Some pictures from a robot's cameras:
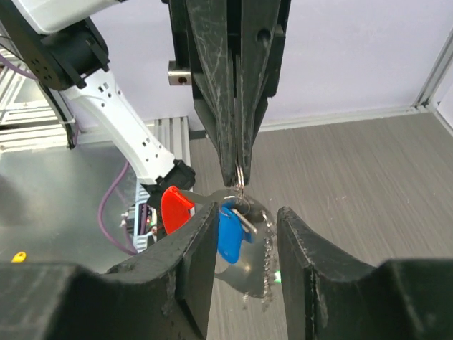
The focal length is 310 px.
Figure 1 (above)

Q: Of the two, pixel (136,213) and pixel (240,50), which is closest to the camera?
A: Pixel (240,50)
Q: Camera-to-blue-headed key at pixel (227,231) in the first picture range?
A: 0.180 metres
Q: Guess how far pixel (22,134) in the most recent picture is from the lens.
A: 0.860 metres
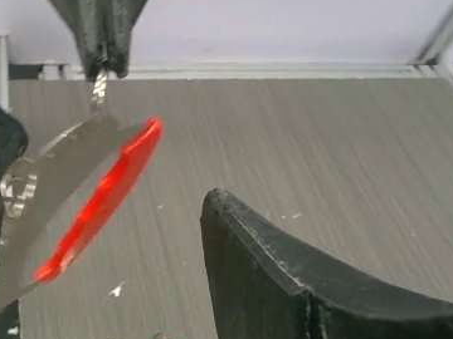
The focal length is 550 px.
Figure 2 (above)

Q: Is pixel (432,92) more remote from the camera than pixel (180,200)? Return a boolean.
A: True
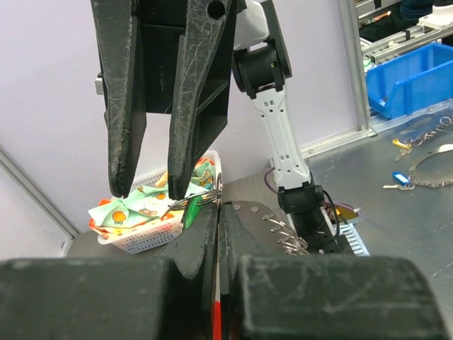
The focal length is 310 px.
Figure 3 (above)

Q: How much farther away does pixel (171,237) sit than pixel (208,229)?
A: 0.693 metres
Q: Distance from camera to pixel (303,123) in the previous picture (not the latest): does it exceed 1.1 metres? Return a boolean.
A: False
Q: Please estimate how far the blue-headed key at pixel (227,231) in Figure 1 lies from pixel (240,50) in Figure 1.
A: 0.101 metres
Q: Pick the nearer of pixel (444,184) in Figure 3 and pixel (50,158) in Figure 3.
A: Pixel (444,184) in Figure 3
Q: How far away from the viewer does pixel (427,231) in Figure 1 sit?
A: 0.613 metres
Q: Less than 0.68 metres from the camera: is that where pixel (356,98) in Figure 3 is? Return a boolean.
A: False
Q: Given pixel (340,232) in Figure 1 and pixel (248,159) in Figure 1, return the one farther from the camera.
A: Pixel (340,232) in Figure 1
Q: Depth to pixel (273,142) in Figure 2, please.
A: 0.761 metres
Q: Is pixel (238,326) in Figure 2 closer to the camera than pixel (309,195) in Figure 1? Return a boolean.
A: True
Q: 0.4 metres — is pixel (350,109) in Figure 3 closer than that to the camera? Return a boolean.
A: False
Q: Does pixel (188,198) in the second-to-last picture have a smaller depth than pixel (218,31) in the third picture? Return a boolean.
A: False
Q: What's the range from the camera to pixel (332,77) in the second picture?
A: 0.893 metres
